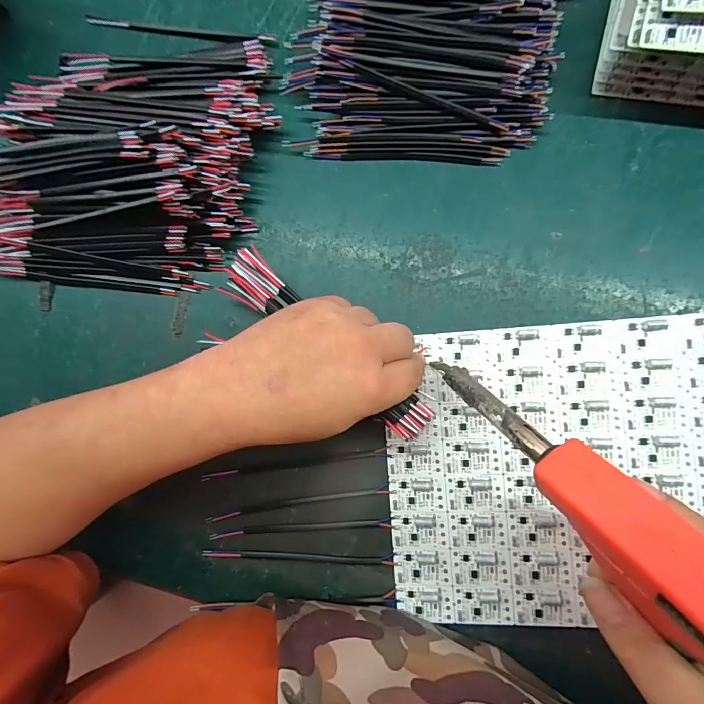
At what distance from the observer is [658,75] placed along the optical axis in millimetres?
257

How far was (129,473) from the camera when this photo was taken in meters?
0.208

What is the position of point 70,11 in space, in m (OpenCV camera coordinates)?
(-0.253, -0.305, 0.352)

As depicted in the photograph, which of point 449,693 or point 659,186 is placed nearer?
point 449,693

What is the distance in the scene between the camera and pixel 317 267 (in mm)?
298

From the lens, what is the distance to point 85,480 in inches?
7.97

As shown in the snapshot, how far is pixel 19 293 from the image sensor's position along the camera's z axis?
1.103ft

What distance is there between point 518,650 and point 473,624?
34 mm

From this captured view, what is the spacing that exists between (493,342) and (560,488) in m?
0.129

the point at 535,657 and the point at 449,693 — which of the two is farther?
the point at 535,657

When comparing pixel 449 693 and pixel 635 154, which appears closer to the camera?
pixel 449 693

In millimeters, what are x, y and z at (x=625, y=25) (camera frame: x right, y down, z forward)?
(169, -202, 240)

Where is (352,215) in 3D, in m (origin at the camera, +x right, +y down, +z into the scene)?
(0.001, -0.105, 0.299)

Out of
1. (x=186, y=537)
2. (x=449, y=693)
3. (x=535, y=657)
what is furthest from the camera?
(x=186, y=537)

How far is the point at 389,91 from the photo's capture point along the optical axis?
283mm

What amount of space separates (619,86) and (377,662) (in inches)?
15.37

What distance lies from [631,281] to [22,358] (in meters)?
0.488

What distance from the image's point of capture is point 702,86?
25.6 centimetres

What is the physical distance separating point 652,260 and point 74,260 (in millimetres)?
432

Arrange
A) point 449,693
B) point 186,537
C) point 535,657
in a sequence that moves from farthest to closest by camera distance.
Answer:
point 186,537
point 535,657
point 449,693

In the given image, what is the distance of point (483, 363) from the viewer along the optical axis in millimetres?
273

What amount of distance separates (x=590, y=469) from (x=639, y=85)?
274mm

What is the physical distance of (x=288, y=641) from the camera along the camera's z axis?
181 millimetres
